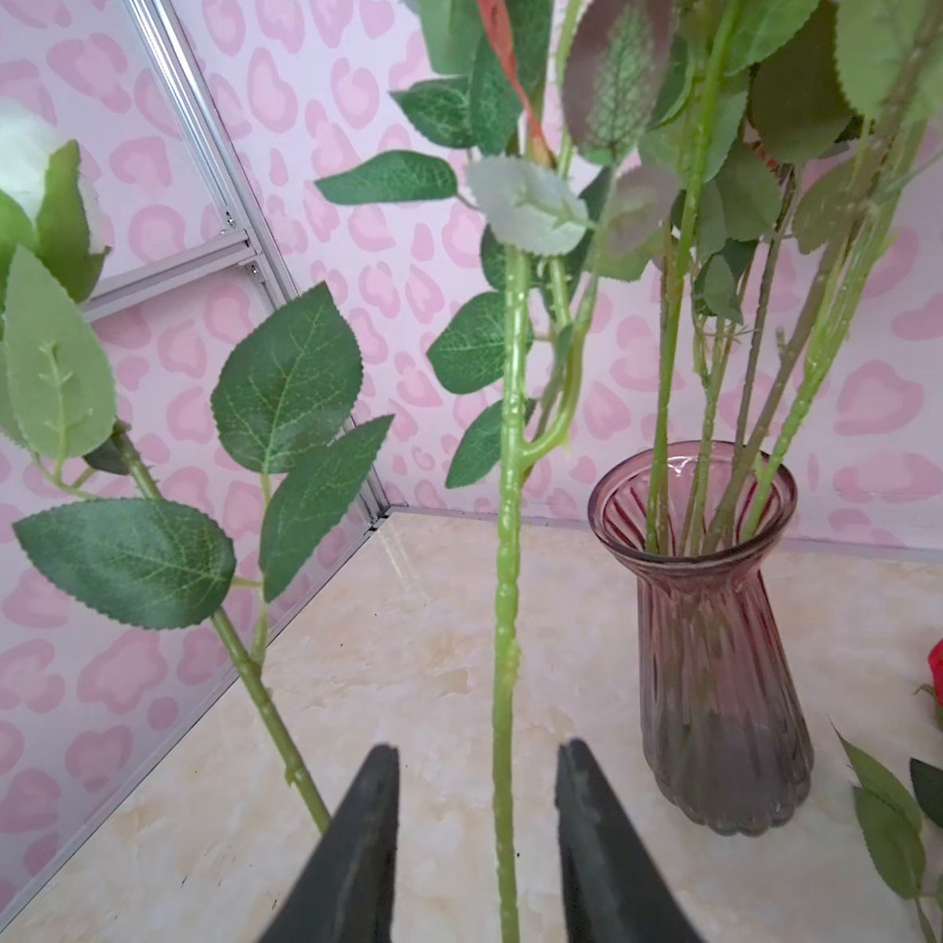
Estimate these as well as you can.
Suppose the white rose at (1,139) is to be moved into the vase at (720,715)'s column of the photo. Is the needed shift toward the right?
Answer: yes
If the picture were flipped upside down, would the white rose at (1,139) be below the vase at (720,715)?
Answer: yes
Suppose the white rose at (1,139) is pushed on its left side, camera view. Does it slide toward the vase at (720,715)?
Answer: yes
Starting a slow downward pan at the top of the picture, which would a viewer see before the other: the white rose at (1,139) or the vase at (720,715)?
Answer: the white rose
